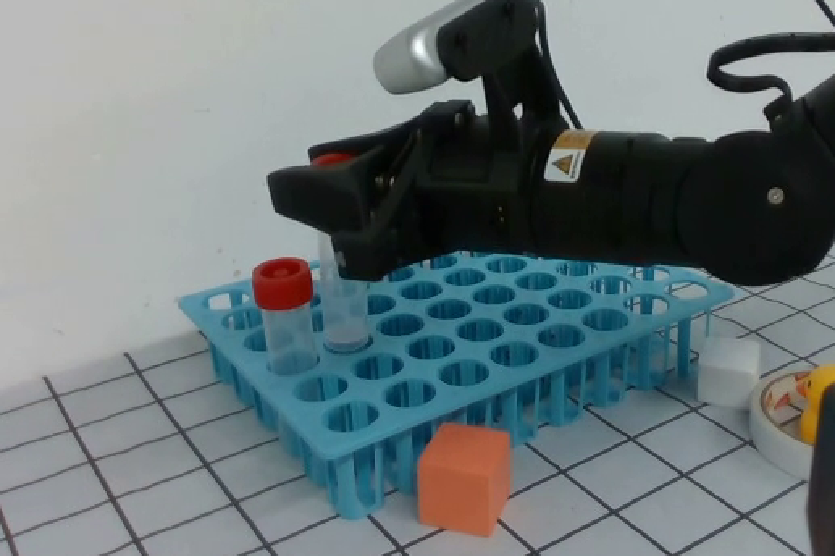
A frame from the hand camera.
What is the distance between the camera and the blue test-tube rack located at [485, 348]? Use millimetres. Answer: 538 mm
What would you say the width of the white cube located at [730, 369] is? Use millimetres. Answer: 36 mm
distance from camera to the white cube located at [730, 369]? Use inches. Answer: 23.0 in
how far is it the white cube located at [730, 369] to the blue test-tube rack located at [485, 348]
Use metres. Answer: 0.152 m
